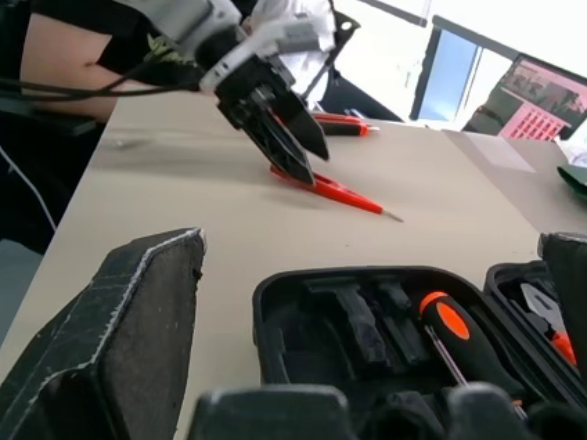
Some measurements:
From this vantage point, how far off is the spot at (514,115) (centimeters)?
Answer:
Around 105.8 centimeters.
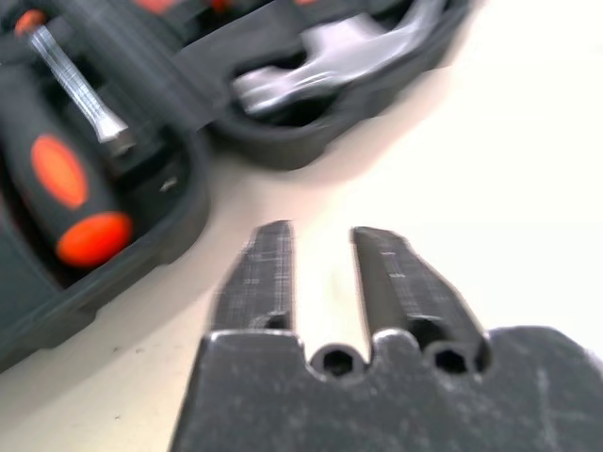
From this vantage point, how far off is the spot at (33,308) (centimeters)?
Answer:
Around 10.9 centimeters.
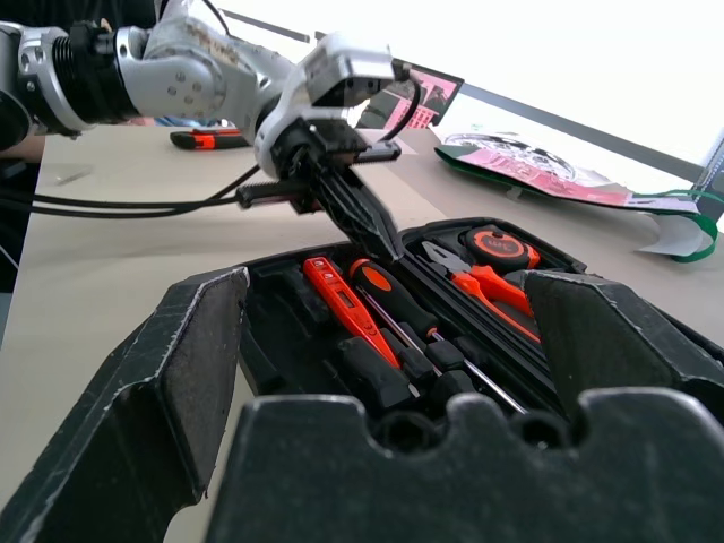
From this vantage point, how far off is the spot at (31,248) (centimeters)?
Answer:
Around 32.5 centimeters.
